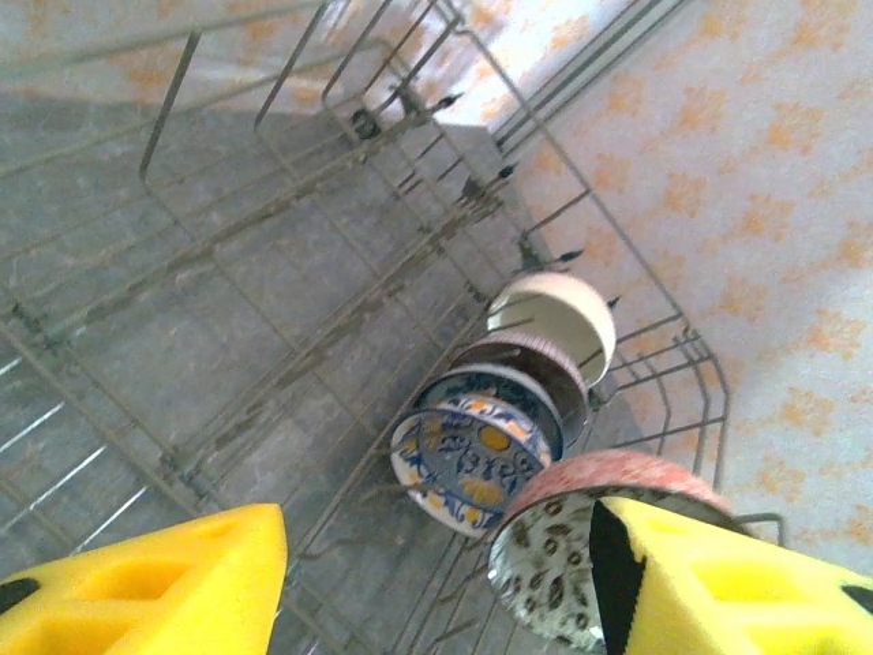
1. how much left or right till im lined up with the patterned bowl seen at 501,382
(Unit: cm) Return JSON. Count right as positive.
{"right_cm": 4.4}
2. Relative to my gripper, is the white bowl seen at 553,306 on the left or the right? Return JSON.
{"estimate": "right"}
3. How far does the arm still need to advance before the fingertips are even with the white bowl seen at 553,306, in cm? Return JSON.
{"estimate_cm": 34.7}
